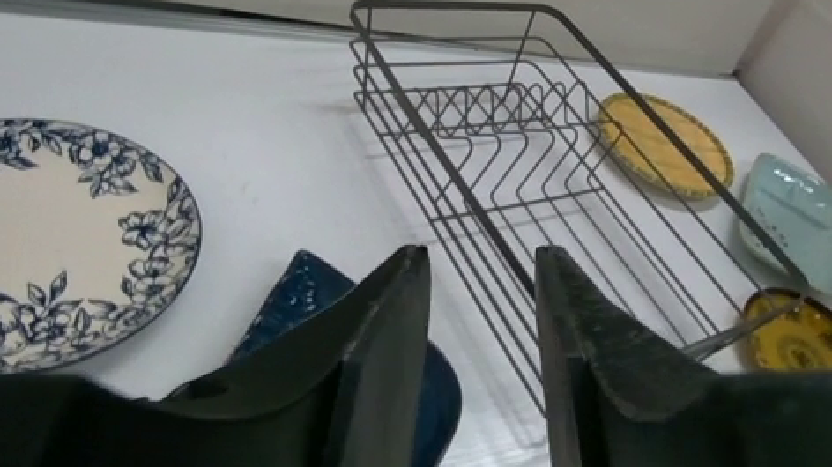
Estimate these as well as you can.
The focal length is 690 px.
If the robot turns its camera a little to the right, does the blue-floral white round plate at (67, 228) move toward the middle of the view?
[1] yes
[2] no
[2]

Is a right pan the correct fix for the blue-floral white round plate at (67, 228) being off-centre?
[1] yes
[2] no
[2]

